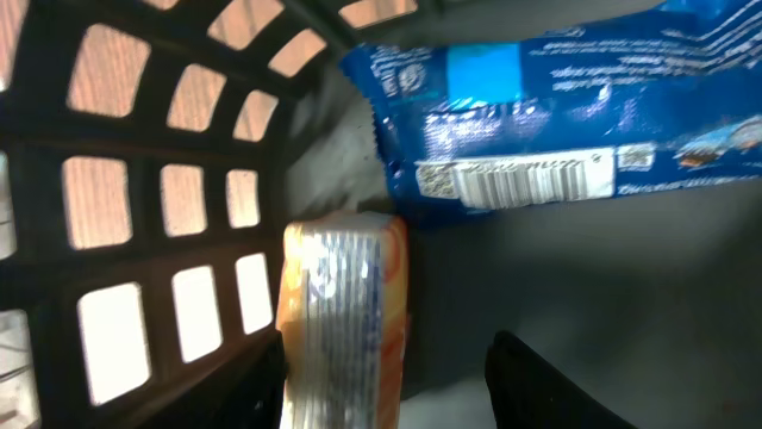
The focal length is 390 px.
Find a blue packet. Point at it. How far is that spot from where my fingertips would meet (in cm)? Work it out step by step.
Where the fingertips would meet: pixel (380, 352), depth: about 9.5 cm
Blue packet: pixel (560, 106), depth: about 8.5 cm
Forward = object depth - fingertip depth = 8.5 - 9.5 = -1.0 cm
Right of the fingertips: about 4.0 cm
Down from the fingertips: about -5.8 cm
Straight-line distance = sqrt(forward^2 + right^2 + down^2) = sqrt((-1.0)^2 + 4.0^2 + (-5.8)^2) = 7.1 cm
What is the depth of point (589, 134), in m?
0.084
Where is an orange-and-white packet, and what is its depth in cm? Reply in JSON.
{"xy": [345, 322], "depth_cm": 9.3}
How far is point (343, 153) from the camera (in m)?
0.142
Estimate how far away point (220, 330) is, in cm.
11.9
